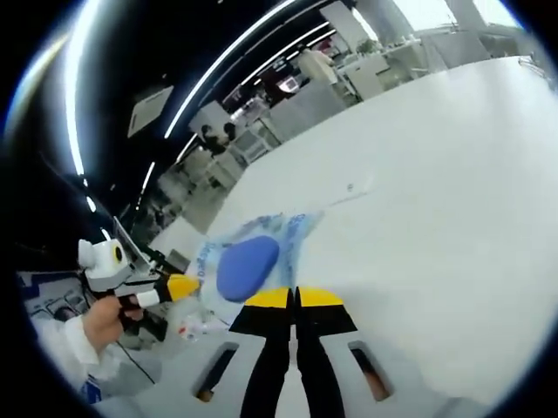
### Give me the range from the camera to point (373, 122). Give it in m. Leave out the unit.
0.523

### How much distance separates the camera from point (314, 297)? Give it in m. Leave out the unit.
0.092

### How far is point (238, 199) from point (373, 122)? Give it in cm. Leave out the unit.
64.9

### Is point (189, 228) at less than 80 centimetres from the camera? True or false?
False.

